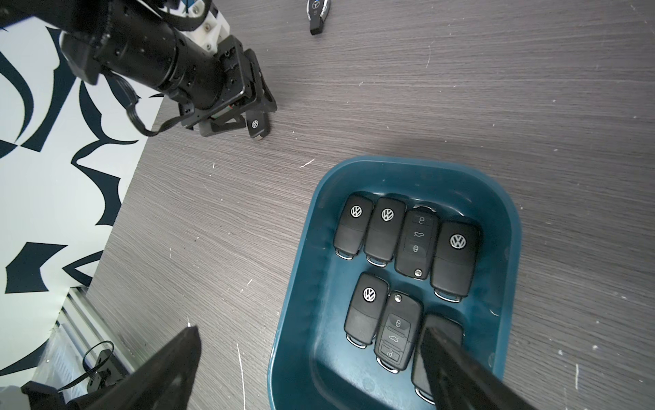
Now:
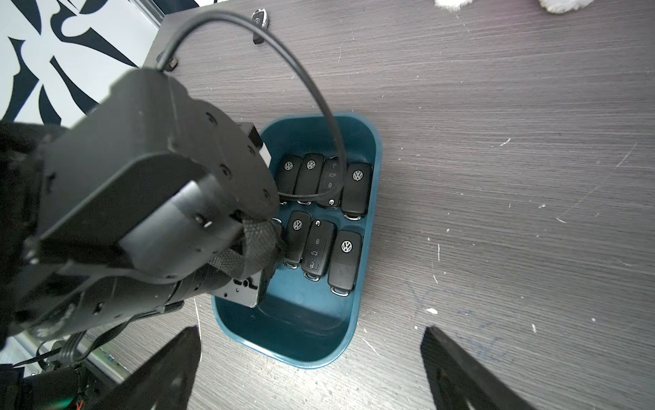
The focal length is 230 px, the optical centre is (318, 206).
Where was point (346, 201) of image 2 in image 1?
[439, 275]
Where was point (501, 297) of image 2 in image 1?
out of view
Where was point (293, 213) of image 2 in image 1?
[362, 277]
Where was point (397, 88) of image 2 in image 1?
[517, 116]
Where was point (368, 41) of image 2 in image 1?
[472, 40]
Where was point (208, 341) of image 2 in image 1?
[255, 394]
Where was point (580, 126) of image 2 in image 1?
out of view
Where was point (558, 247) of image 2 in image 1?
out of view
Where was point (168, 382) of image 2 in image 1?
on the gripper
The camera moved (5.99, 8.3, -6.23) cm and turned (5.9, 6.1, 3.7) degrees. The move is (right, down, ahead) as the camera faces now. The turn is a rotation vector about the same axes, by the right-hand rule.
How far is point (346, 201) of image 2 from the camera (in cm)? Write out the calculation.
In image 1: (439, 275)
Lens distortion: small
With the camera's turn undone = (439, 275) rotated by (-5.9, -6.1, -3.7) degrees = (418, 290)
Shift in y = 290 - 201 = 89 px
Pixels from centre = 290 - 206 = 84 px
Depth = (focal length * move down - pixels from centre * move ahead) / shift = (230 * 8.3 - 84 * (-6.23)) / 89 = (1909 - (-523.32)) / 89 = 2432.32 / 89 = 27.3 cm
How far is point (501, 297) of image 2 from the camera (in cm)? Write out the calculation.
In image 1: out of view, so can't triangulate
Estimated depth ~ 22.0 cm
